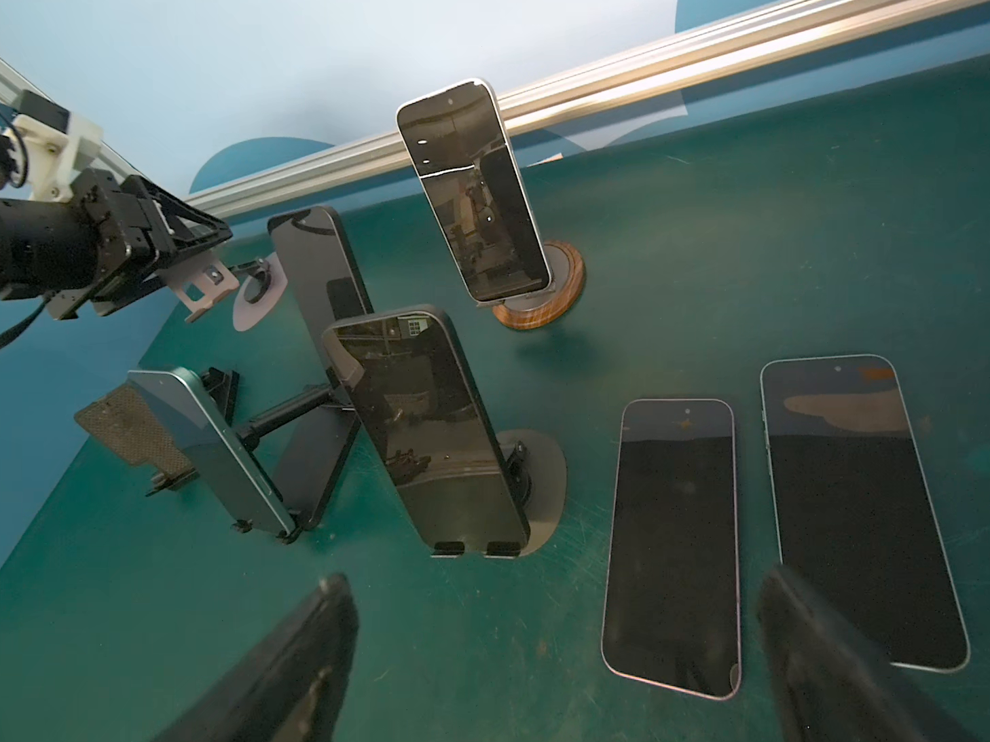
- In terms of the image's left and right, which way does the dark phone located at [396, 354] go to reach the grey stand located at [546, 464]?
[a] right
[b] left
- [a]
- Can you tell whether the dark phone is farther from the camera or closer to it than the grey stand located at [546, 464]?
[a] closer
[b] farther
- [a]
